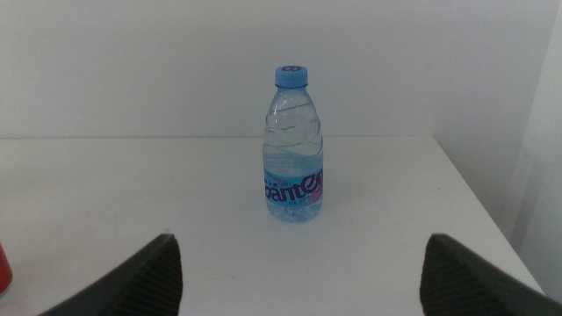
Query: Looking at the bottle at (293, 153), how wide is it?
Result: Approximately 6.3 centimeters.
